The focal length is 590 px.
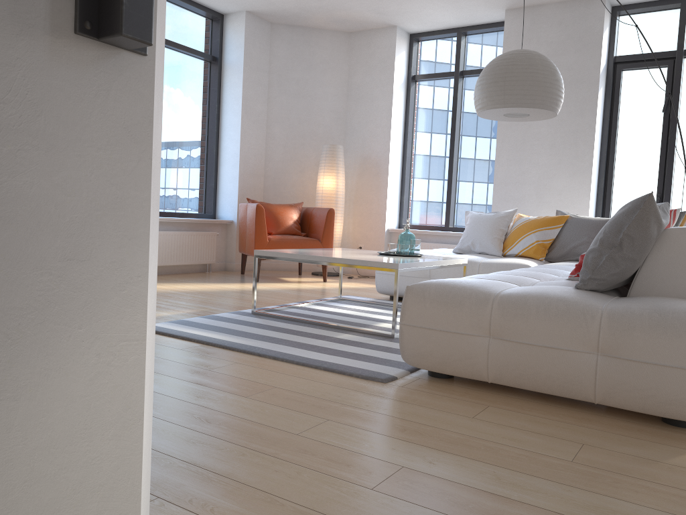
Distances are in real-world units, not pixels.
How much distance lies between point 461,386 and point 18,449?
2.00 metres

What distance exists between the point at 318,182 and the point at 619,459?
5559 mm

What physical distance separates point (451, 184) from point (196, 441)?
18.9 feet

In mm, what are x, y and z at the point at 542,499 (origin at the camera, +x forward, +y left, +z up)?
(1508, -508, -613)

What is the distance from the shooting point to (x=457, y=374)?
2.51 metres

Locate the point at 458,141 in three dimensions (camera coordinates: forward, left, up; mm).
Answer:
(7139, -1389, 1397)

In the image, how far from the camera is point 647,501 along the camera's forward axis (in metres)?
1.52

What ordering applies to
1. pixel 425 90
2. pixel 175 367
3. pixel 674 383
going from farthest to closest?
pixel 425 90 > pixel 175 367 > pixel 674 383

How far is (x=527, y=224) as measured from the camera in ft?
16.8

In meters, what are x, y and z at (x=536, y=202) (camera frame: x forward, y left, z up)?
(6.22, -2.02, 0.57)

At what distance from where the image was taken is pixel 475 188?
705 cm

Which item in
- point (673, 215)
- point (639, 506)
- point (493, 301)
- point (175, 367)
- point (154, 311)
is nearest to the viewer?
point (154, 311)

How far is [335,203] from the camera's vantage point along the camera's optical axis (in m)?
6.97

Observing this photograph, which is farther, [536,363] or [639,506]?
[536,363]

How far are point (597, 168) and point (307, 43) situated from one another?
12.1 feet

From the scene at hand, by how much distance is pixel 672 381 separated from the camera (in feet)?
6.75

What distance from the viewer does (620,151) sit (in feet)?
20.3

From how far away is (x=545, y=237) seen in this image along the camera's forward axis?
5007mm

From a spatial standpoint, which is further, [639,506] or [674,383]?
[674,383]

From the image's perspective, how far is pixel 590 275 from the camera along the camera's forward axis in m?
2.49

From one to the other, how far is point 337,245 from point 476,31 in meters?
2.97

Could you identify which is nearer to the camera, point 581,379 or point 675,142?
point 581,379

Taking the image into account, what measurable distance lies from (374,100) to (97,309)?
264 inches
